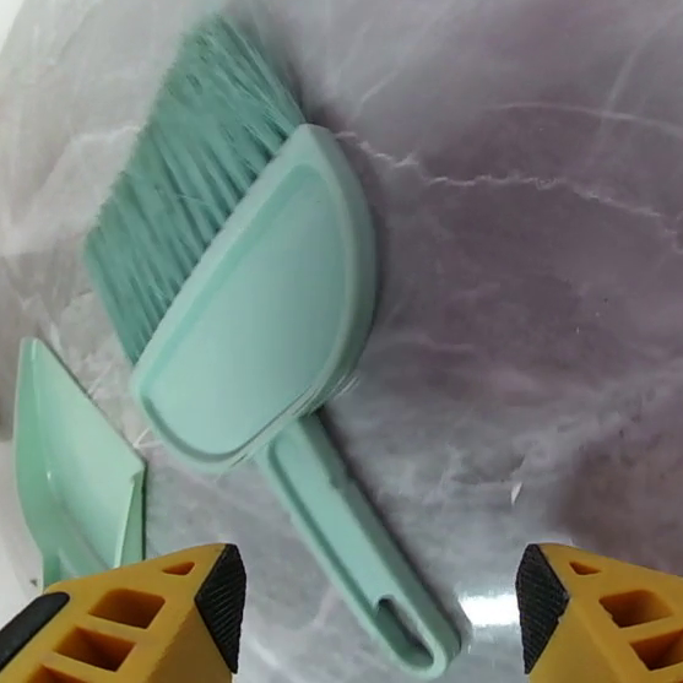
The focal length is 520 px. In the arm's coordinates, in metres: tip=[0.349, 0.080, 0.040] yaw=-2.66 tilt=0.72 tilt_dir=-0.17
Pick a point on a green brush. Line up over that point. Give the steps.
Green brush: at (232, 256)
Where the gripper would land: (457, 513)
Gap right in the picture ~ -0.066 m
Gap up in the picture ~ 0.062 m
Picture right, in the arm's axes = (cos(yaw), sin(yaw)) = (cos(-2.66), sin(-2.66)) = (-0.886, -0.463)
Picture up, in the arm's axes = (-sin(yaw), cos(yaw)) = (0.463, -0.886)
Move = gap right * picture right + gap up * picture up = -0.066 * (-0.886, -0.463) + 0.062 * (0.463, -0.886) = (0.087, -0.024) m
Target = tip + move = (0.349, 0.080) + (0.087, -0.024) = (0.436, 0.056) m
Length of the move = sqrt(0.087**2 + (-0.024)**2) = 0.090 m
Already lined up (within 0.02 m)? 0.090 >= 0.02, so no
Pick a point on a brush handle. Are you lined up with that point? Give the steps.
Brush handle: at (334, 515)
Where the gripper would land: (457, 513)
Gap right in the picture ~ -0.033 m
Gap up in the picture ~ -0.007 m
Picture right, in the arm's axes = (cos(yaw), sin(yaw)) = (cos(-2.66), sin(-2.66)) = (-0.886, -0.463)
Picture up, in the arm's axes = (-sin(yaw), cos(yaw)) = (0.463, -0.886)
Move = gap right * picture right + gap up * picture up = -0.033 * (-0.886, -0.463) + (-0.007) * (0.463, -0.886) = (0.026, 0.021) m
Target = tip + move = (0.349, 0.080) + (0.026, 0.021) = (0.375, 0.101) m
Length of the move = sqrt(0.026**2 + 0.021**2) = 0.033 m
Lined up (within 0.02 m)? 0.033 >= 0.02, so no
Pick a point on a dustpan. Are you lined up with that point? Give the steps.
Dustpan: at (79, 471)
Where the gripper would land: (457, 513)
Gap right in the picture ~ -0.232 m
Gap up in the picture ~ -0.050 m (measured parallel to the ground, though from here the point appears above the landing spot)
Picture right, in the arm's axes = (cos(yaw), sin(yaw)) = (cos(-2.66), sin(-2.66)) = (-0.886, -0.463)
Picture up, in the arm's axes = (-sin(yaw), cos(yaw)) = (0.463, -0.886)
Move = gap right * picture right + gap up * picture up = -0.232 * (-0.886, -0.463) + (-0.050) * (0.463, -0.886) = (0.182, 0.152) m
Target = tip + move = (0.349, 0.080) + (0.182, 0.152) = (0.531, 0.232) m
Length of the move = sqrt(0.182**2 + 0.152**2) = 0.237 m
Lined up (within 0.02 m)? 0.237 >= 0.02, so no
